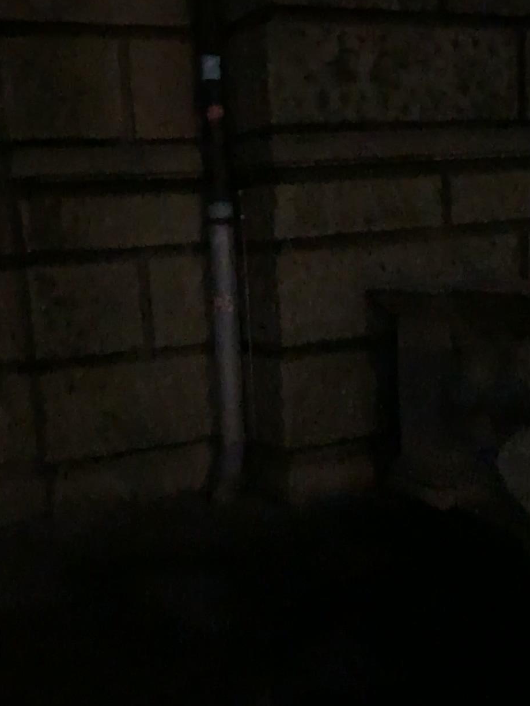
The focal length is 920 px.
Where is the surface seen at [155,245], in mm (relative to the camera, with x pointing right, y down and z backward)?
(-541, -533, -4610)

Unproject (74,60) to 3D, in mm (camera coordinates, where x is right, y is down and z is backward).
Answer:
(-889, -1362, -4360)

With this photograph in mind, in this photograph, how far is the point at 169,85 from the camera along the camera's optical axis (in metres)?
4.53

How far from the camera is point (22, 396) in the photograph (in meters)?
4.49

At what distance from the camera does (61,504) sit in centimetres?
456

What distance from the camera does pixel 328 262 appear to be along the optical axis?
14.9ft

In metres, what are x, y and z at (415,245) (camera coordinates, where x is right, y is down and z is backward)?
(0.76, -0.54, -4.72)

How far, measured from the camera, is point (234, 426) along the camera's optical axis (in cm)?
481

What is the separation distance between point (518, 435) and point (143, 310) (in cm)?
255

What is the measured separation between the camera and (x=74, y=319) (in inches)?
177

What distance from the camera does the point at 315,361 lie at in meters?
4.53

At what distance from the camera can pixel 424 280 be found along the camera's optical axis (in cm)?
474

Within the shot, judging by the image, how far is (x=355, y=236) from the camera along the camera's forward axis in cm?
458
